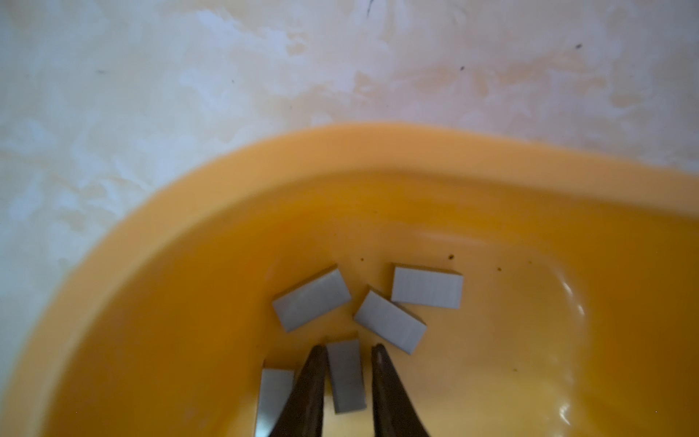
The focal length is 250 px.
Question: How far are the pincers' tips from the yellow tray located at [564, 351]? (Unit: centimetres) Number only.
Answer: 9.3

